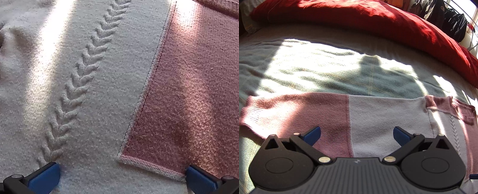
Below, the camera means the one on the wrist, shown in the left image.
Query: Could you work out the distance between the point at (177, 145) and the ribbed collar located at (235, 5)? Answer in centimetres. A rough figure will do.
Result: The real-world distance between the point at (177, 145) and the ribbed collar located at (235, 5) is approximately 19 centimeters.
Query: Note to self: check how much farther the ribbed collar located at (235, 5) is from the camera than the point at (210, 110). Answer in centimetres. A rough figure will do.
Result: Taking the point at (210, 110) as the reference, the ribbed collar located at (235, 5) is farther away by 4 centimeters.
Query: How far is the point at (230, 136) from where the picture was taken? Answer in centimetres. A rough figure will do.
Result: The distance between the lens and the point at (230, 136) is 14 centimeters.
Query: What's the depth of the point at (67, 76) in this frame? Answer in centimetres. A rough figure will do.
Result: In camera coordinates, the point at (67, 76) has a depth of 17 centimeters.
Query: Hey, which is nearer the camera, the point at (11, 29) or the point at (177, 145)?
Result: From the camera's viewpoint, the closer of the point at (11, 29) and the point at (177, 145) is the point at (177, 145).
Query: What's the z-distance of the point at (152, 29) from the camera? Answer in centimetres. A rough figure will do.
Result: From the lens, the point at (152, 29) is about 18 centimeters away.
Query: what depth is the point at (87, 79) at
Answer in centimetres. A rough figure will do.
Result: The image puts the point at (87, 79) at a depth of 16 centimeters.
